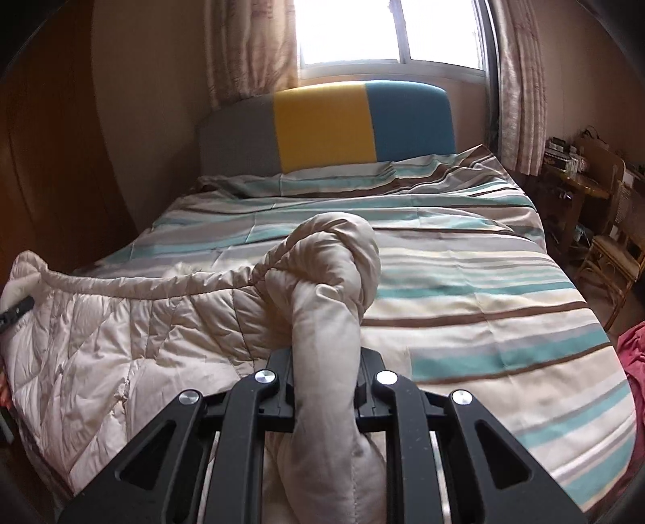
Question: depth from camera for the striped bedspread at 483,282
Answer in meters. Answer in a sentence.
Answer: I'd say 0.32 meters.

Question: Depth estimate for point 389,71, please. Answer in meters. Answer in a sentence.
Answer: The camera is 0.95 meters from point 389,71.

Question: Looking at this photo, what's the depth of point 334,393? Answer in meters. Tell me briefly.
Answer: Approximately 0.07 meters.

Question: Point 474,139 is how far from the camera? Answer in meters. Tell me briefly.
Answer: Around 1.06 meters.

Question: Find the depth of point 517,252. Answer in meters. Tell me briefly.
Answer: Roughly 0.36 meters from the viewpoint.

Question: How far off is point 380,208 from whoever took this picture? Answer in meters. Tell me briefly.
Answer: About 0.63 meters.

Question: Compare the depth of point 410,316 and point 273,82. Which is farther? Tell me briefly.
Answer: Looks like point 273,82.

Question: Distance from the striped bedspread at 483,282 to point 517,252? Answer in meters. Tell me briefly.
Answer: Just about 0.13 meters.

